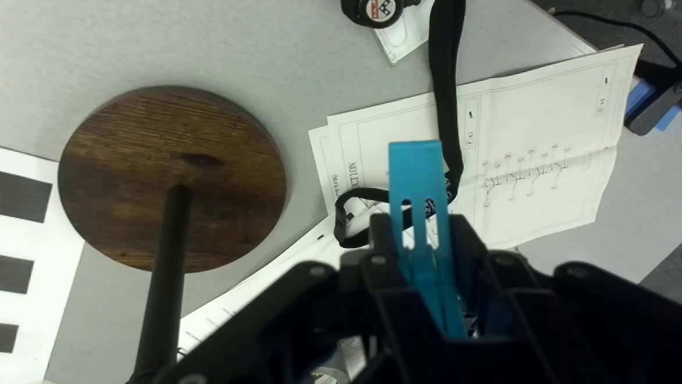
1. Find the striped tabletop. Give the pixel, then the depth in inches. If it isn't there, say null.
null
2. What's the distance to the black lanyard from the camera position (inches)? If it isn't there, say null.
12.7
